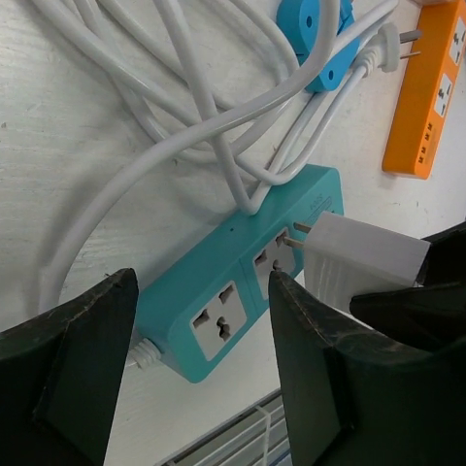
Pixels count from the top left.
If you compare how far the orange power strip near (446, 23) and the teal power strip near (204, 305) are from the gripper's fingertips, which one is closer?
teal power strip
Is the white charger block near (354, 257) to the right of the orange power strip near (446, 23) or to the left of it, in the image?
left
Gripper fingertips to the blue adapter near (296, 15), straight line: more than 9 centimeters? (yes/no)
Yes
